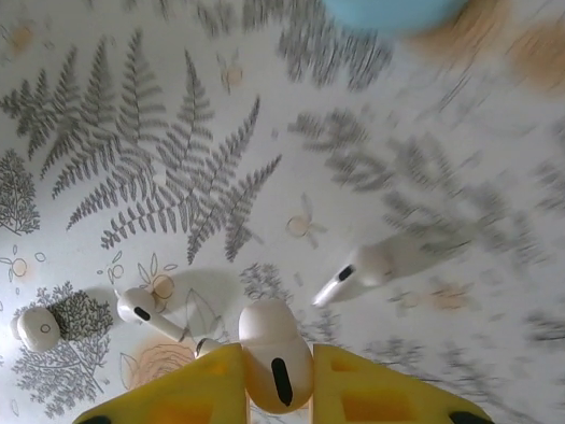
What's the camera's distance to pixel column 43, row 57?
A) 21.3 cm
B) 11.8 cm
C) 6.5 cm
A) 21.3 cm
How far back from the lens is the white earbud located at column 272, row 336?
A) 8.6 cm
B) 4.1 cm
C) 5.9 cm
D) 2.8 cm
A) 8.6 cm
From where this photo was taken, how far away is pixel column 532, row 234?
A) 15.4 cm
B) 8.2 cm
A) 15.4 cm
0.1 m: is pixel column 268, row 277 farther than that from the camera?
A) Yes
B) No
A) Yes
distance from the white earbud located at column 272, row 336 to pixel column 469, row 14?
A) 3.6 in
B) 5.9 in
B) 5.9 in
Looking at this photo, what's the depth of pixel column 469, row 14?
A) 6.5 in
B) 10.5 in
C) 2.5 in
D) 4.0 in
A) 6.5 in
